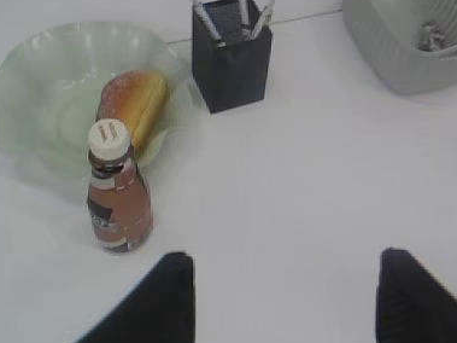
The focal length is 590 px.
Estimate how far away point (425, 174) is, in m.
0.697
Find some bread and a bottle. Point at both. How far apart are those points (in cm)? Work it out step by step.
Bread: pixel (134, 96), depth ≈ 63.9 cm
Bottle: pixel (118, 193), depth ≈ 51.8 cm
Gap in the image plane ≈ 9.5 cm
Depth gap = 63.9 - 51.8 = 12.1 cm
Straight-line distance = √(gap in the image plane² + depth gap²) = √(9.5² + 12.1²) = 15.4 cm
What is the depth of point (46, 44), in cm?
68.3
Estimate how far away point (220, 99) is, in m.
0.699
